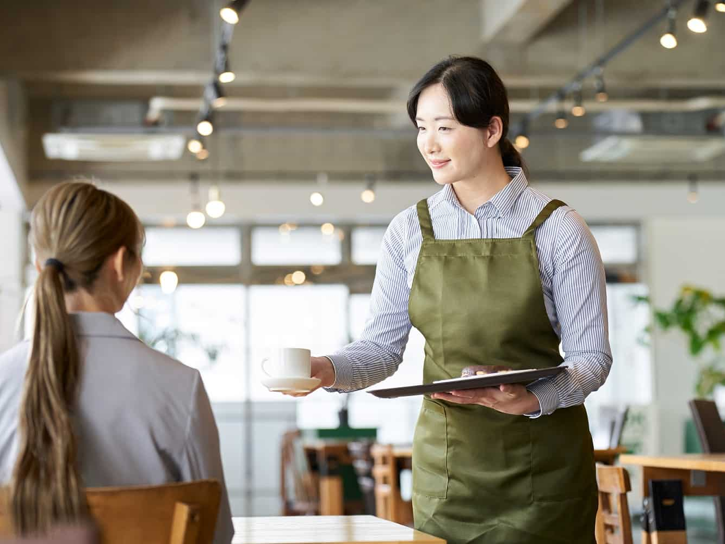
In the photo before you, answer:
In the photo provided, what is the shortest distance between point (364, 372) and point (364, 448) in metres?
4.52

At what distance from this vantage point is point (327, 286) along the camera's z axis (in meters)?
11.7

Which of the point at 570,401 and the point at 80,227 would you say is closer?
the point at 80,227

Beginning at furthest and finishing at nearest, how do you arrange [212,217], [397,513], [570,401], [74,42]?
[212,217] > [74,42] > [397,513] > [570,401]

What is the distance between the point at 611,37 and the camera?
8.01 m

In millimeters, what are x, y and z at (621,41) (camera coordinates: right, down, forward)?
(1981, -1767, 7981)

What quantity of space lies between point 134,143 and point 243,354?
3.63 m

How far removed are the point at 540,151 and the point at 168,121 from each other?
4.07 metres

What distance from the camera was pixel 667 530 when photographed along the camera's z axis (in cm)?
276

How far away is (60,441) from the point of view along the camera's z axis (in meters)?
1.44

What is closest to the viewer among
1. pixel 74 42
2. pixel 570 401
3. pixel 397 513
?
pixel 570 401

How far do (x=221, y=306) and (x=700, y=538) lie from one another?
586cm

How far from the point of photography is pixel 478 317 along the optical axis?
2.11 meters

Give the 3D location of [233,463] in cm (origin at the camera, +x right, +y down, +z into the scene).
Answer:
(-142, 209, 1134)

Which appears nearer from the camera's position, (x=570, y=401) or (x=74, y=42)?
(x=570, y=401)

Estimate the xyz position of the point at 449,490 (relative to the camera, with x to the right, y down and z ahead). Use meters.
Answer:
(0.18, 0.44, 2.10)

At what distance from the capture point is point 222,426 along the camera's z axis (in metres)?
11.3

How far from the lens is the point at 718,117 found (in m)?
9.66

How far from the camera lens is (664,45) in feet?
18.4

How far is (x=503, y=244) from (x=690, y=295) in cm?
1008

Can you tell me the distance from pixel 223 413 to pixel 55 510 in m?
10.1

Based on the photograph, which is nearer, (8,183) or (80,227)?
(80,227)

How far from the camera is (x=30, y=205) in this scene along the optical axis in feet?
35.4
